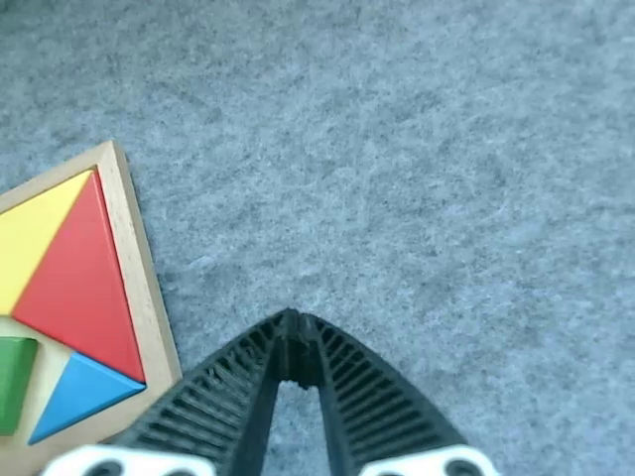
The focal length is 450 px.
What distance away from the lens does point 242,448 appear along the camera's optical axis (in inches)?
3.25

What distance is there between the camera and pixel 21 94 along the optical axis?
0.24 meters

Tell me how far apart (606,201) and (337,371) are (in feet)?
0.37

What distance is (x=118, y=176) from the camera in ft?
0.63

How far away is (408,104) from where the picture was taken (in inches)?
7.21

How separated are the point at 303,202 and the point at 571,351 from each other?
106mm

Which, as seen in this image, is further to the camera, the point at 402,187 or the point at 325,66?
the point at 325,66

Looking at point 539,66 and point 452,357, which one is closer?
point 452,357

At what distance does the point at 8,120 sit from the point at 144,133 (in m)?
0.09

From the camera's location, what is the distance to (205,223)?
18.5 centimetres

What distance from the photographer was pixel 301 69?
201mm

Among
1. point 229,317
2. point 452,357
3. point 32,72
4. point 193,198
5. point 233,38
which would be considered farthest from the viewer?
point 32,72

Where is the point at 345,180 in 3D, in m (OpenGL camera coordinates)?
(0.006, 0.023, -0.177)

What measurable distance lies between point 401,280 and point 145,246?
4.06 inches

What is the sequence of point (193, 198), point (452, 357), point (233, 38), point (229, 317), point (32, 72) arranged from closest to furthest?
point (452, 357) → point (229, 317) → point (193, 198) → point (233, 38) → point (32, 72)

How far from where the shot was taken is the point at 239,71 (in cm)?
20.9

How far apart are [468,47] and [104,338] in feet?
0.60

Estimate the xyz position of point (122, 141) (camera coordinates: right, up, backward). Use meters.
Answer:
(-0.097, 0.046, -0.211)

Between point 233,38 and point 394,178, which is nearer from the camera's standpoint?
point 394,178

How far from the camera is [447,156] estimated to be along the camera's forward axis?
171 mm

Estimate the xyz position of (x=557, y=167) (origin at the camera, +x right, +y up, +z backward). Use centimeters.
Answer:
(8.1, 2.5, -16.0)

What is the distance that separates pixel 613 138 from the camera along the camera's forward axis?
0.16 m

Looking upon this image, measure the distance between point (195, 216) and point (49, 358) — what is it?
0.250ft
